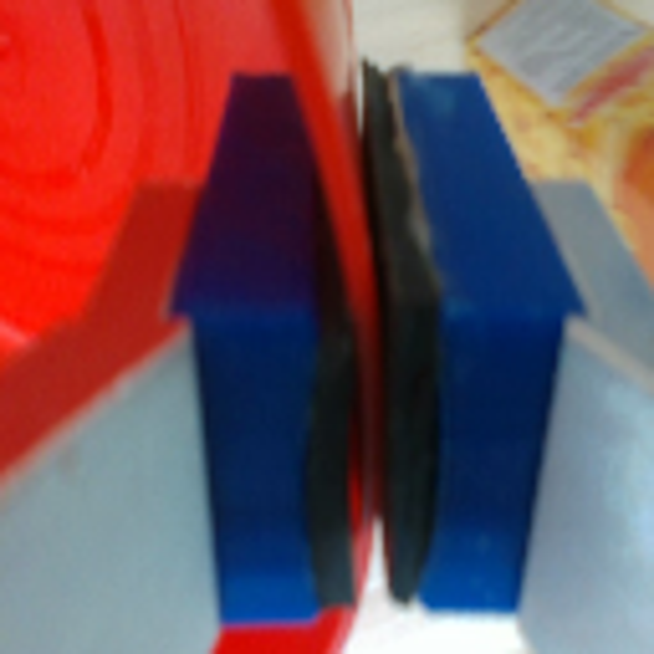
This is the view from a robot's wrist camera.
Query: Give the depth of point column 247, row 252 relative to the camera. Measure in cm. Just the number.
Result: 6.6
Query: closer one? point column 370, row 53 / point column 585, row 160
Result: point column 585, row 160
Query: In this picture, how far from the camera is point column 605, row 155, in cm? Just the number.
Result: 16.4
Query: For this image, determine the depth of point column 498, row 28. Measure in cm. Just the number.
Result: 20.8
